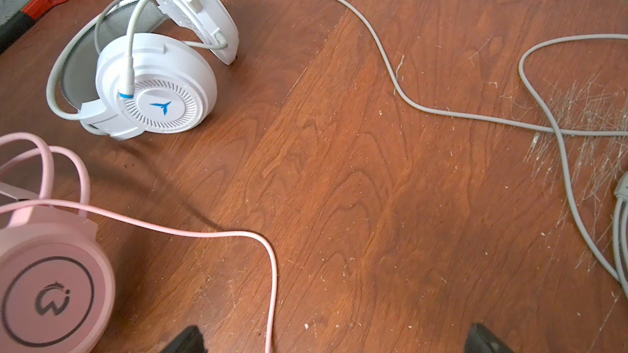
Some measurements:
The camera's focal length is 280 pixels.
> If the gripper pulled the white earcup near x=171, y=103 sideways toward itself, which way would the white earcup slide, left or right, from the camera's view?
right
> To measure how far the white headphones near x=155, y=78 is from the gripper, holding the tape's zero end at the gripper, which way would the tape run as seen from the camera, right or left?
left
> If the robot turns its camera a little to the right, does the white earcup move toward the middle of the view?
no
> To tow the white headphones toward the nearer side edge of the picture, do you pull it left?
yes
